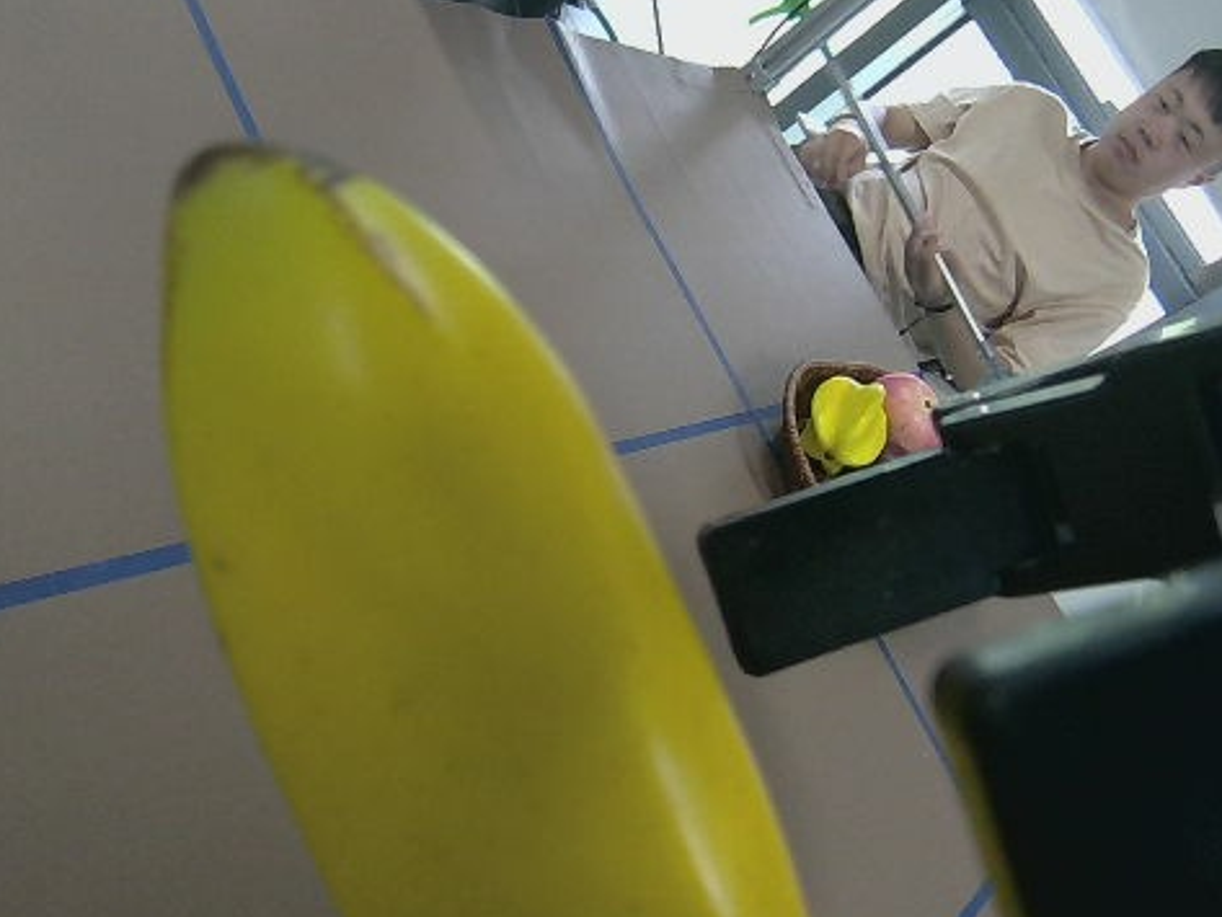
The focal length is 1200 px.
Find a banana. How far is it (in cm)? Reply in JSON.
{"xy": [497, 729], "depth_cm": 11.4}
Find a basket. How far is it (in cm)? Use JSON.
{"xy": [817, 370], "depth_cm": 102.8}
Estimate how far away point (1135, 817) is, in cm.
9.5
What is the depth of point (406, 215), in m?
0.130
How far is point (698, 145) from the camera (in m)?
1.182
